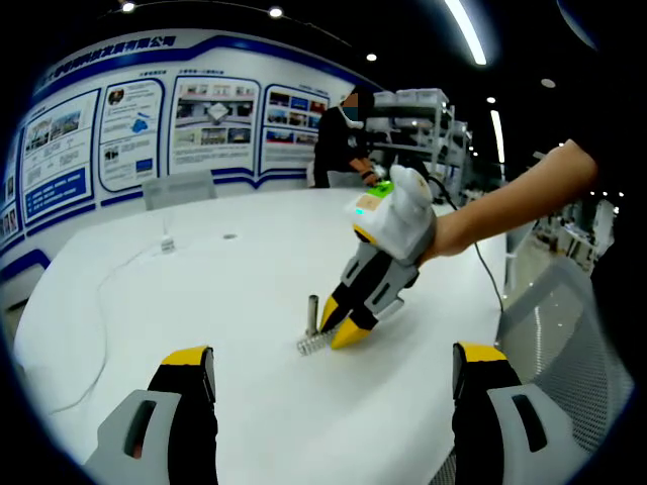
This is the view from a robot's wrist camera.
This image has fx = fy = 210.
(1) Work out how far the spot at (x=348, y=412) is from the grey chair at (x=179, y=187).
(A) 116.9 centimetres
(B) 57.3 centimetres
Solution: A
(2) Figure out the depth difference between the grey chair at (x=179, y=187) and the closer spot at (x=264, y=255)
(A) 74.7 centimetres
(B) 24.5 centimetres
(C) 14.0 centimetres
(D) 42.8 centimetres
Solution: D
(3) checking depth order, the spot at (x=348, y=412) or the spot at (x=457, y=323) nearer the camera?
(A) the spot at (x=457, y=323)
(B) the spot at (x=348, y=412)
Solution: B
